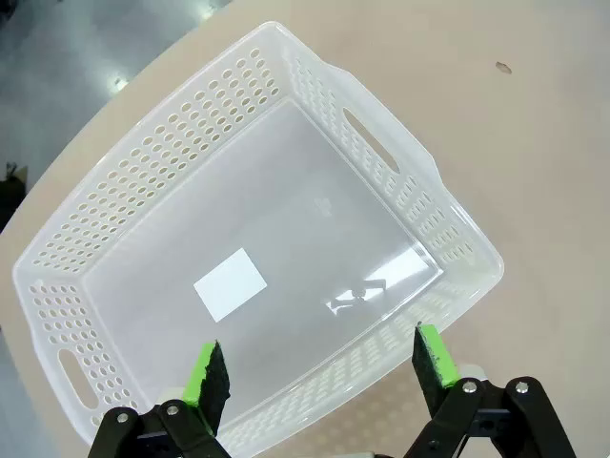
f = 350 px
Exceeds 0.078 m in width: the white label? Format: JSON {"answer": false}
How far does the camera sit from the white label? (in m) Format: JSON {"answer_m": 0.253}
